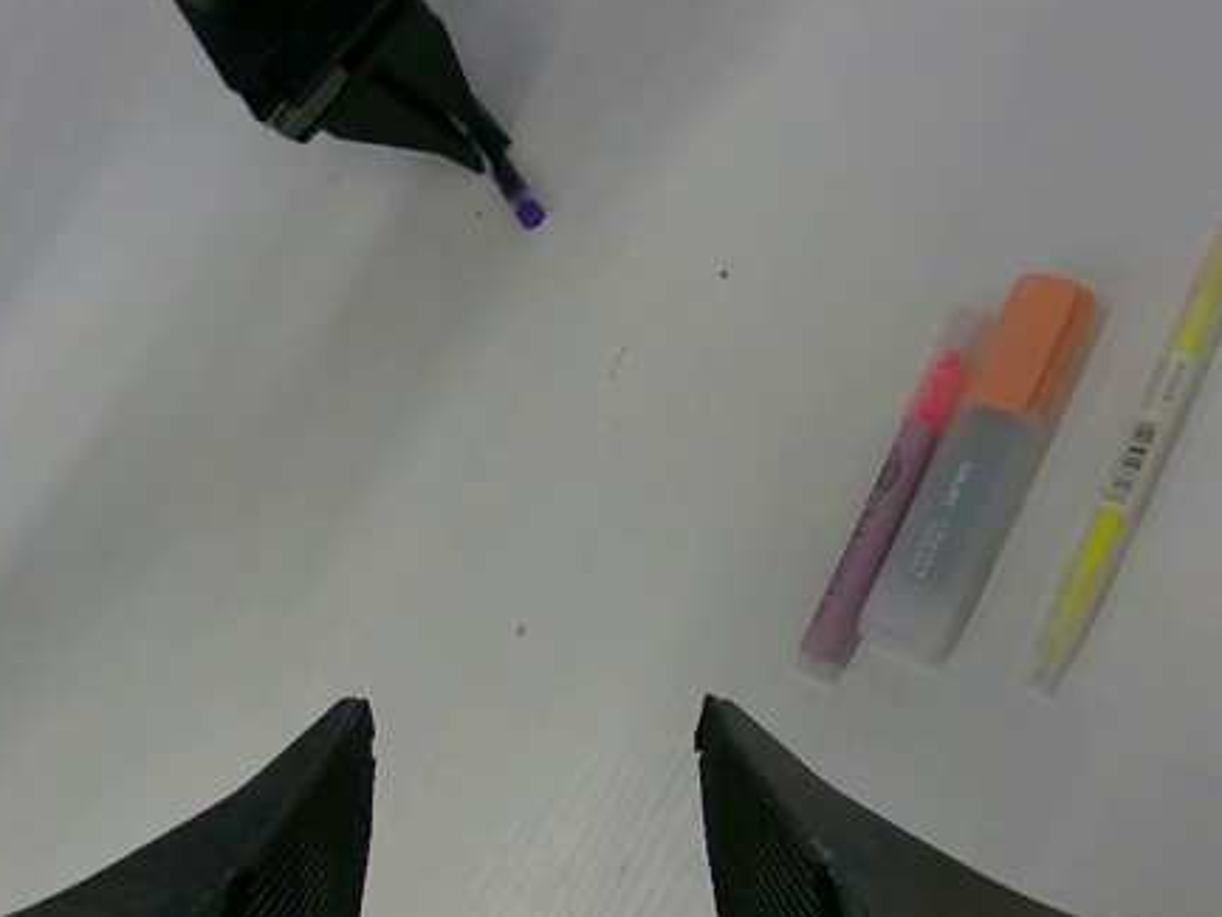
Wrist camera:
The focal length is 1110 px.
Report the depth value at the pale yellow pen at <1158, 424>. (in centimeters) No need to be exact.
30
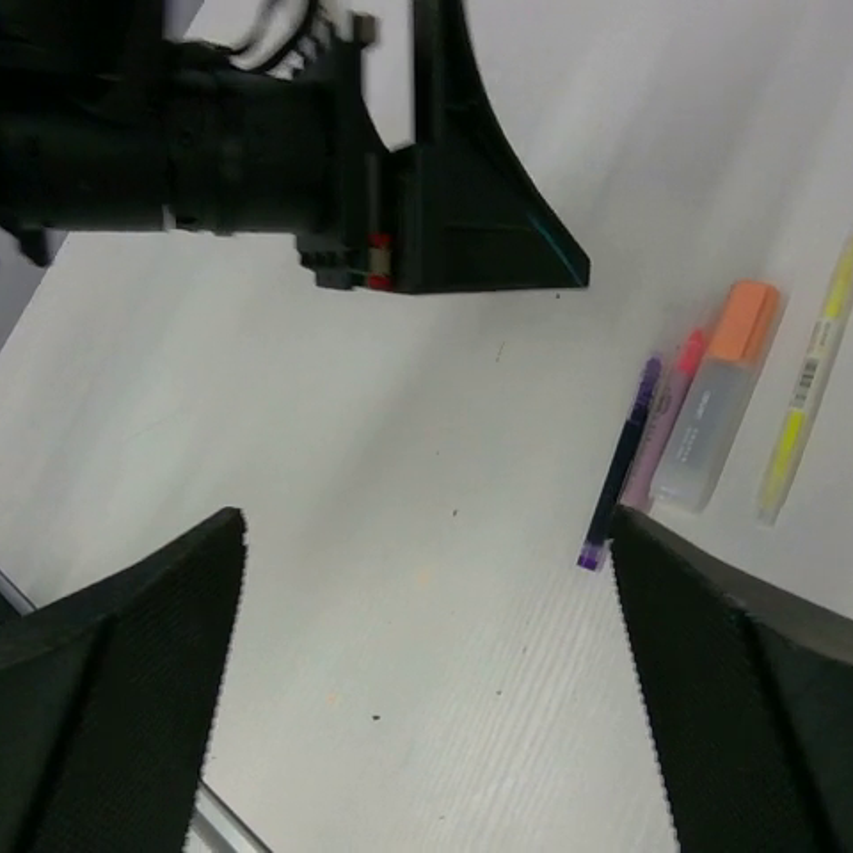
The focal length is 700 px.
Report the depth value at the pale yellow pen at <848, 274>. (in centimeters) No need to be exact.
33
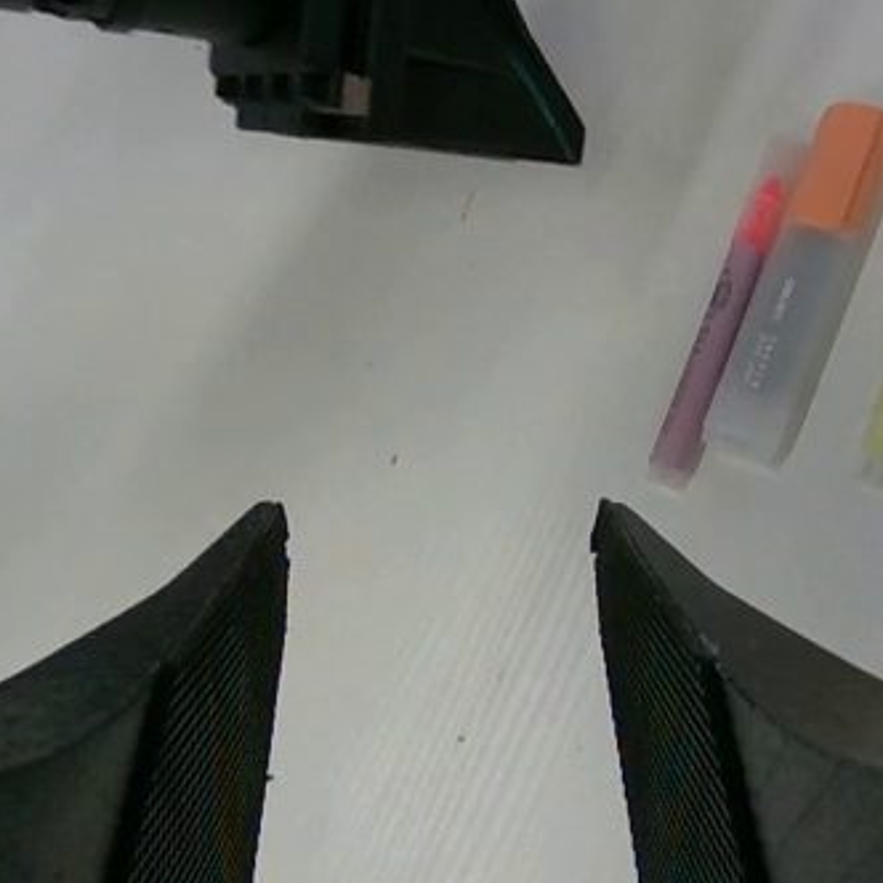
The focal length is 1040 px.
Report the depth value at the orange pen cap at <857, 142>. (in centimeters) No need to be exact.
32
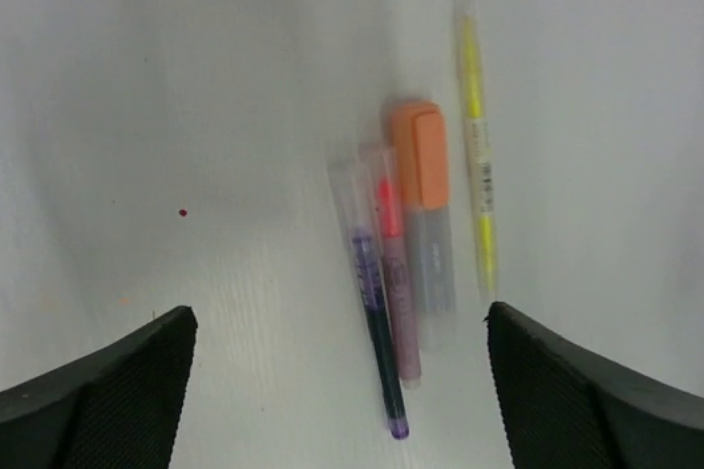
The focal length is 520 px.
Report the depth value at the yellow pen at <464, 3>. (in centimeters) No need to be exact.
23
